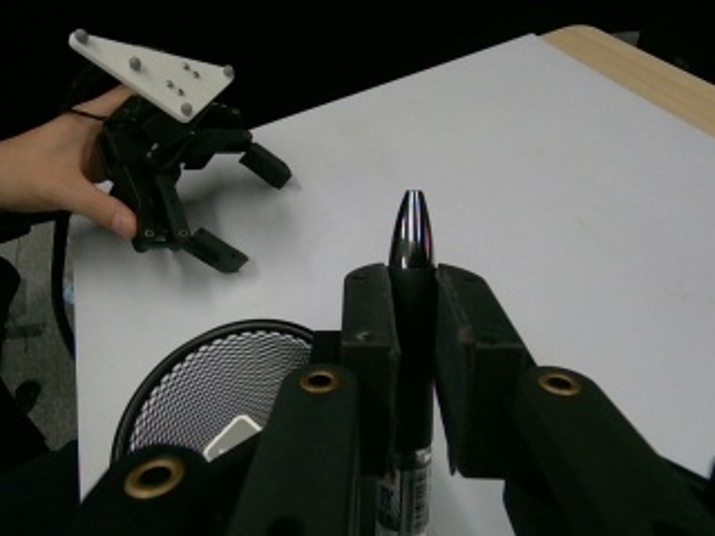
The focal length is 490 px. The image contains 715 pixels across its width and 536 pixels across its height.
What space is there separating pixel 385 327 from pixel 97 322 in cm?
32.3

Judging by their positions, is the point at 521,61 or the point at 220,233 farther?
the point at 521,61

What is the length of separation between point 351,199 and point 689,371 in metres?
0.251

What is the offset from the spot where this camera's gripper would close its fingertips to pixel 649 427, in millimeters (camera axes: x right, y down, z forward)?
(140, 76, 135)

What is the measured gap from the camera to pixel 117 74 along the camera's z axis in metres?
0.270

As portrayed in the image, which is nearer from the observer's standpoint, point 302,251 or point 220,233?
point 302,251

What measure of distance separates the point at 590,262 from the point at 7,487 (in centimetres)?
44.6

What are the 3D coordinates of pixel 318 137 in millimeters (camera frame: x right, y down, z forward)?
(-36, -122, 453)

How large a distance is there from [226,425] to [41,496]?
23.1 cm

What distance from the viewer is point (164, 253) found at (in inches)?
14.92

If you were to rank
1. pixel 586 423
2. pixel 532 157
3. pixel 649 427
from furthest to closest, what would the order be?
pixel 532 157 > pixel 649 427 > pixel 586 423

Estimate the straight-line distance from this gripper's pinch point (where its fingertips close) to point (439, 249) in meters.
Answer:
0.238

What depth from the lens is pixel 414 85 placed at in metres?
0.492

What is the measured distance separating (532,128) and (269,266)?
0.847 ft

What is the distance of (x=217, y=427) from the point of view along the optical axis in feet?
0.696

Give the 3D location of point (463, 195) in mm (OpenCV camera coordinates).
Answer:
(82, -56, 377)

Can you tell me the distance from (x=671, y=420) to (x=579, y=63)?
37.2cm

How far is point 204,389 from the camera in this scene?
0.204 m

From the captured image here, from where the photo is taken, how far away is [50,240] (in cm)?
144.1

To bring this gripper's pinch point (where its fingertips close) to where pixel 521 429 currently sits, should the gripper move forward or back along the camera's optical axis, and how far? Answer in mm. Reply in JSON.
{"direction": "back", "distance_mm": 45}

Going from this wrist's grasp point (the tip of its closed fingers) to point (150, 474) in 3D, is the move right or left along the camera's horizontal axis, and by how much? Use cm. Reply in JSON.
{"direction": "left", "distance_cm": 3.4}

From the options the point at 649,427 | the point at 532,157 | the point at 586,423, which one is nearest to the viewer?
the point at 586,423

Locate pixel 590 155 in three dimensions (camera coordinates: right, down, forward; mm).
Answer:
(189, -91, 390)

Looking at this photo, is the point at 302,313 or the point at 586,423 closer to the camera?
the point at 586,423

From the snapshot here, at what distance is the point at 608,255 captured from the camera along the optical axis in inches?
12.68

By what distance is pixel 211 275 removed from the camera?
1.170ft

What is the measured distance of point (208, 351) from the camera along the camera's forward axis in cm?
20.1
